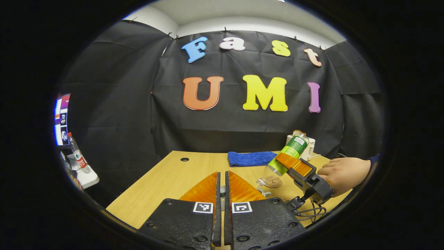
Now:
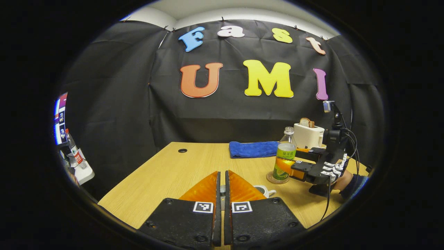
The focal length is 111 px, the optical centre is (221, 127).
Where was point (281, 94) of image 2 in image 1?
[276, 108]
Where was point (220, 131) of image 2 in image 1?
[219, 141]
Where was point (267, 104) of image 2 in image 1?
[263, 118]
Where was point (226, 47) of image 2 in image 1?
[227, 60]
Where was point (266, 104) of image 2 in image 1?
[262, 117]
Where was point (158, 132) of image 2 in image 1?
[159, 141]
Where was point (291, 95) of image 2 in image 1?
[285, 109]
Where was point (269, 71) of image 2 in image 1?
[266, 86]
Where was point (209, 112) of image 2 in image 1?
[209, 124]
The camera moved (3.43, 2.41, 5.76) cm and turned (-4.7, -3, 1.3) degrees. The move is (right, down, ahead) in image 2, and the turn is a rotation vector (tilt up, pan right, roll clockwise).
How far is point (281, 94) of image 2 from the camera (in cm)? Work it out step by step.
Match in image 1: (276, 108)
Lens distortion: too large to triangulate
Depth by eye: about 61.7 cm
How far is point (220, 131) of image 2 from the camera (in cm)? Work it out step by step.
Match in image 1: (219, 141)
Lens distortion: small
Without the rotation = (219, 141) rotated by (4.7, 3, -1.3) degrees = (225, 132)
Parallax in x = 225 - 220 = 5 px, too small to triangulate
Depth by eye: about 70.9 cm
